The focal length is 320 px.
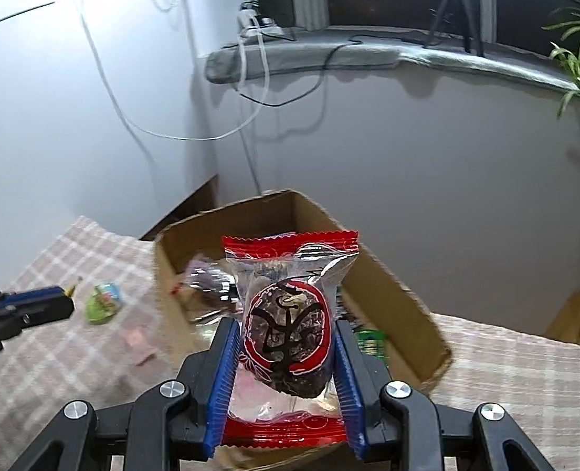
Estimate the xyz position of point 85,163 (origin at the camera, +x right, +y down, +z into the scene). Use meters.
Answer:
(-0.362, -0.133, 0.484)

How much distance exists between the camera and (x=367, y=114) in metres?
0.577

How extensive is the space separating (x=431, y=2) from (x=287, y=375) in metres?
1.375

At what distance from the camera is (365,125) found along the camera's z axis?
0.595 metres

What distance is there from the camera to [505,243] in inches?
22.90

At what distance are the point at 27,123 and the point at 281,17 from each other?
1.056m

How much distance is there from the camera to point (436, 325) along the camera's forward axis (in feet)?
0.662

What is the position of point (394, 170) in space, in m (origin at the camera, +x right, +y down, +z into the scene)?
(0.211, -0.131, 0.618)

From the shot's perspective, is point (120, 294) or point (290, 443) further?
point (120, 294)

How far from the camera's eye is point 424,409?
0.065 metres

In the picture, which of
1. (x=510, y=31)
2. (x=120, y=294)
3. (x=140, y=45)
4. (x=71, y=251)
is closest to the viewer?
(x=120, y=294)

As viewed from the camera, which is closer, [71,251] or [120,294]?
[120,294]

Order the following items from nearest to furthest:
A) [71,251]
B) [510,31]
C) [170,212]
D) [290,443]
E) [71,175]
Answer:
[290,443], [71,251], [71,175], [170,212], [510,31]

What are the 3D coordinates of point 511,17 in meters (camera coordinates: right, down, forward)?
(0.835, -0.825, 0.783)

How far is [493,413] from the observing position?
0.060 meters

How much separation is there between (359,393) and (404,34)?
4.260 ft

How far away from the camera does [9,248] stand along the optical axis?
37.1 centimetres

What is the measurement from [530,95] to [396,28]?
2.902 ft

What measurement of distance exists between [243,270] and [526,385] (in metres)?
0.266

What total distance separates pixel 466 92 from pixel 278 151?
1.395 ft

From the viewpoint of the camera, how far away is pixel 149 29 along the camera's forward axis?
1.696 feet

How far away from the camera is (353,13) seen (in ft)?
3.579
